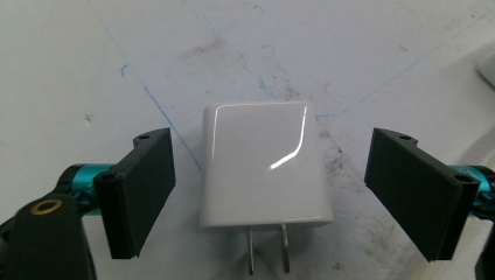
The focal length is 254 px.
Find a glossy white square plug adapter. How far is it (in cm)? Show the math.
Location: (265, 167)
Opposite edges: (203, 190), (326, 185)
Span in pixels = √((326 − 203)² + (190 − 185)²) = 123 px
Physical span ≈ 4.4 cm
Depth = focal length × physical span ÷ span in pixels = 254 × 4.4 ÷ 123 = 9.1 cm
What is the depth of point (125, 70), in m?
0.144
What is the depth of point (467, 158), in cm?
12.6
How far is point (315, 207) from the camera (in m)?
0.088
